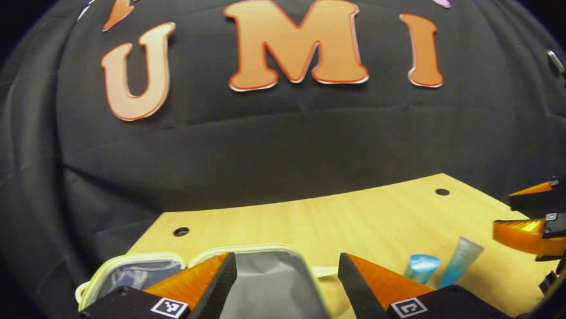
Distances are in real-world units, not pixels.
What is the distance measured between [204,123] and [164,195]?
1.046 feet

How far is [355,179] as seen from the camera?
2.066ft

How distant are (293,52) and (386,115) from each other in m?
0.34

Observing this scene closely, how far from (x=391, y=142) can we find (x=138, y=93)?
785 millimetres

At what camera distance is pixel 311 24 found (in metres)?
0.42

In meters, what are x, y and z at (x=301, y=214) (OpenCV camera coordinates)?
(0.053, 0.178, 0.566)

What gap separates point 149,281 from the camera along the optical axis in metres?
0.27

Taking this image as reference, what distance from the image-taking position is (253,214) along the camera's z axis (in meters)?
0.59

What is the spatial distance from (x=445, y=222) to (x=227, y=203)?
648mm

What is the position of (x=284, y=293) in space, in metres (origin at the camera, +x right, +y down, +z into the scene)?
(0.001, 0.267, 0.290)

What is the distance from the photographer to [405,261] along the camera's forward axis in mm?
307

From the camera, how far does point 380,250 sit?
1.182ft

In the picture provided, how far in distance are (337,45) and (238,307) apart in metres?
0.69

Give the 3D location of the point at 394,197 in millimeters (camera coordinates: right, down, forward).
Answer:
(352, 134, 569)

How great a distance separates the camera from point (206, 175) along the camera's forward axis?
22.96 inches

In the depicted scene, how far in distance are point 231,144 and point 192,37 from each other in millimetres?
369

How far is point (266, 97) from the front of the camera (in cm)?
50.9

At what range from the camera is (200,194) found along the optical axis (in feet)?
2.00

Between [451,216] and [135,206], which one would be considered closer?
[451,216]

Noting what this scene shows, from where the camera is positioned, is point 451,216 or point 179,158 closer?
point 451,216
